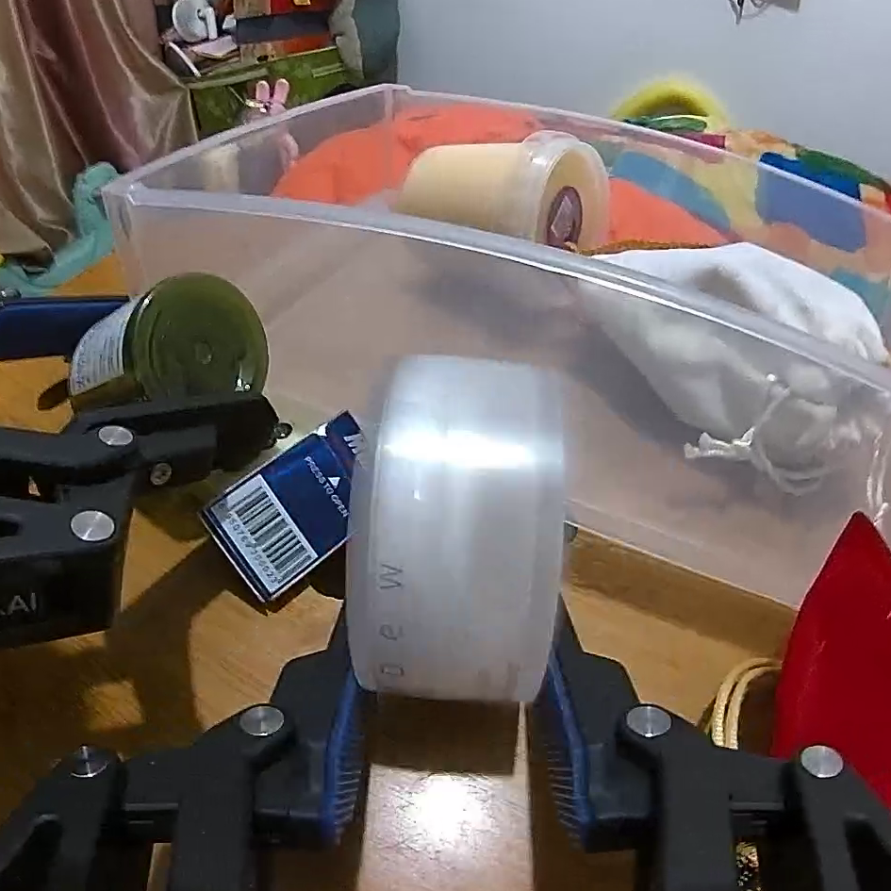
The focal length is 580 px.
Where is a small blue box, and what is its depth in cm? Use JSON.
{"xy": [293, 521], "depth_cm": 13.4}
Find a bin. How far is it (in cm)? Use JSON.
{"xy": [647, 427], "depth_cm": 12.4}
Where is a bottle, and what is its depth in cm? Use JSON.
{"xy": [185, 347], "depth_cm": 12.7}
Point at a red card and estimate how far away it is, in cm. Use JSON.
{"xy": [873, 672], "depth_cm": 9.4}
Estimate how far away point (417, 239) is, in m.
0.116
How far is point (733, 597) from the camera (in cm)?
13.5
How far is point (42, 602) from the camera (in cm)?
7.1
